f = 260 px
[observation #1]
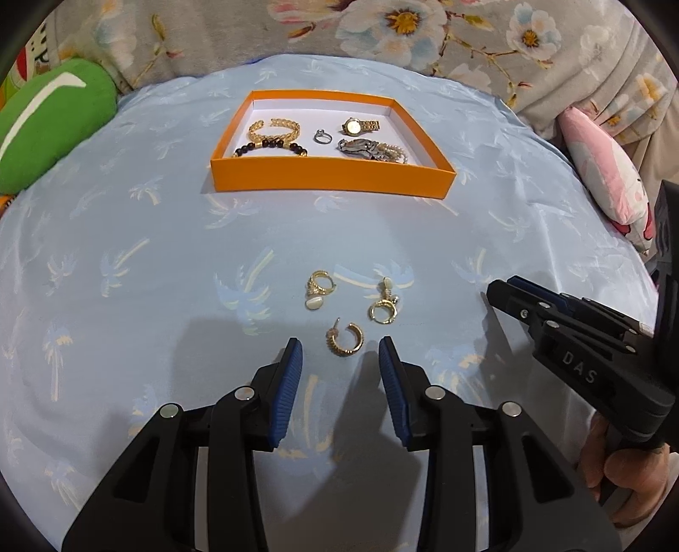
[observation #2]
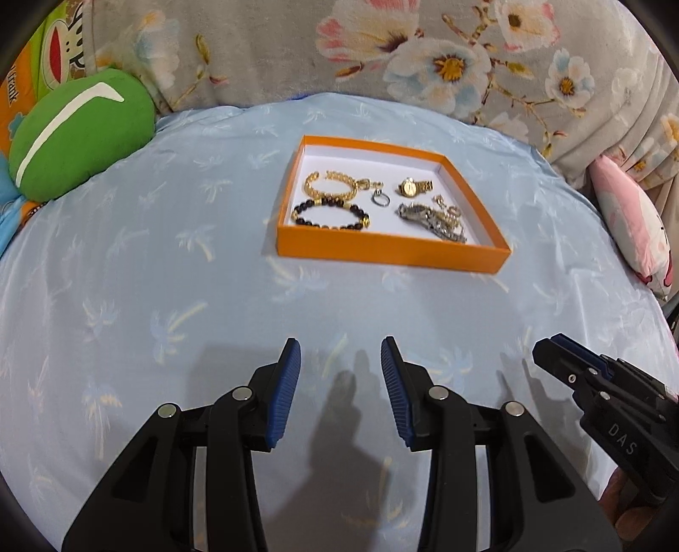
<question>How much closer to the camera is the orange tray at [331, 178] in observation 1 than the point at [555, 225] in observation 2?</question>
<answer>0.132 m</answer>
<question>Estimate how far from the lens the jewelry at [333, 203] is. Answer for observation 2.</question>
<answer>0.254 m</answer>
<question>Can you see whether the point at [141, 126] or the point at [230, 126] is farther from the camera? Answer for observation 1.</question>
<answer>the point at [141, 126]</answer>
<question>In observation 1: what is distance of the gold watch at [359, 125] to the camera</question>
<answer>0.270 m</answer>
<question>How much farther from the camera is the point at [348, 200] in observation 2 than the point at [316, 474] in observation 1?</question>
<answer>0.174 m</answer>
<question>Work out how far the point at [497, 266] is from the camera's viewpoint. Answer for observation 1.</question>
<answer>0.185 m</answer>
